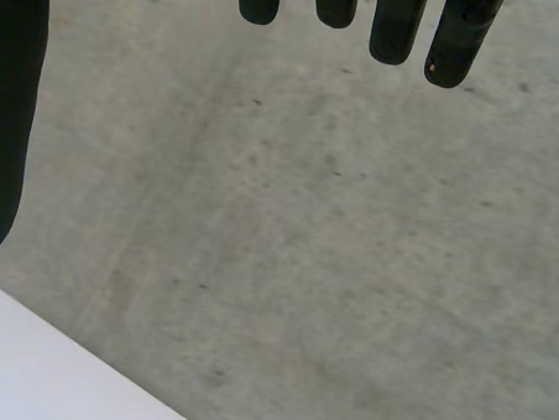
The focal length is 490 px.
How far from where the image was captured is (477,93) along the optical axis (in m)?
0.63

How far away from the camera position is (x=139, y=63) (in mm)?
689

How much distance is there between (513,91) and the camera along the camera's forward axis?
625 millimetres

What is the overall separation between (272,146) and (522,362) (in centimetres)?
40.8

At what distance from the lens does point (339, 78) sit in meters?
0.65

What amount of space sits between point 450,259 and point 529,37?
29.4 cm

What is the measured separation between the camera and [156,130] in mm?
684

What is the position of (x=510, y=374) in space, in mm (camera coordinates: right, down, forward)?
(279, 200, 618)

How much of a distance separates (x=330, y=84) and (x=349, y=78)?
0.03m

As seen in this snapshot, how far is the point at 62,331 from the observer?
2.269 ft

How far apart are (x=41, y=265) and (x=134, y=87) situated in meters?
0.30

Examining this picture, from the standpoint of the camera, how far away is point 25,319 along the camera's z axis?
0.67m

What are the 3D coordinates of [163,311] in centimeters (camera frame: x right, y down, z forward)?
(-16.2, 14.1, 67.6)

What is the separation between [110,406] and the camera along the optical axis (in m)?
0.59

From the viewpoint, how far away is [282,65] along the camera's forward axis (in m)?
0.66

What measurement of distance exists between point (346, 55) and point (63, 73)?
0.42 metres

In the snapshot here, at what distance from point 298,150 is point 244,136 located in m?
0.08

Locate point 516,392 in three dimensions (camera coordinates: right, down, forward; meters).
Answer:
(0.286, 0.220, 0.617)
